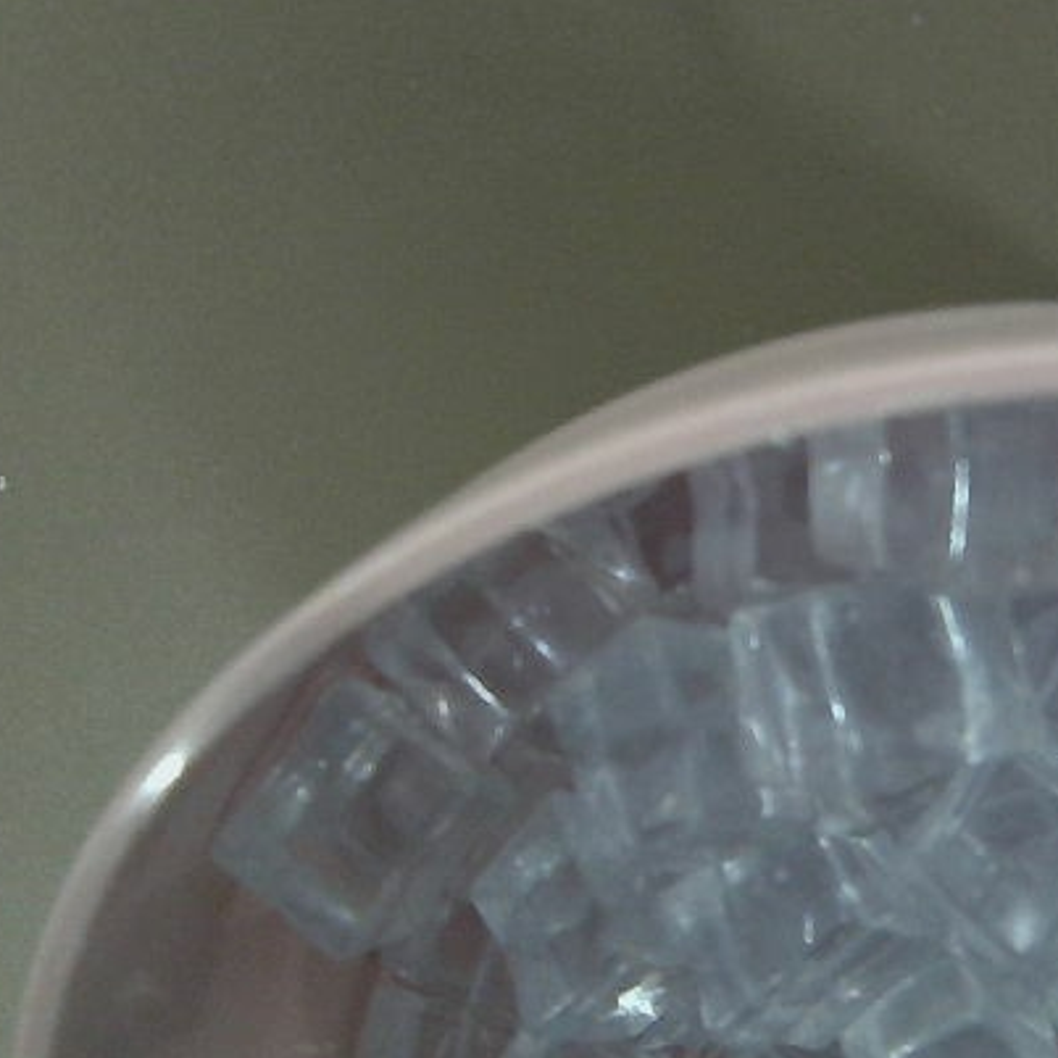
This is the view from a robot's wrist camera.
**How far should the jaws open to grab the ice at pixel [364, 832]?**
26 mm

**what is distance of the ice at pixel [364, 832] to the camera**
135 mm

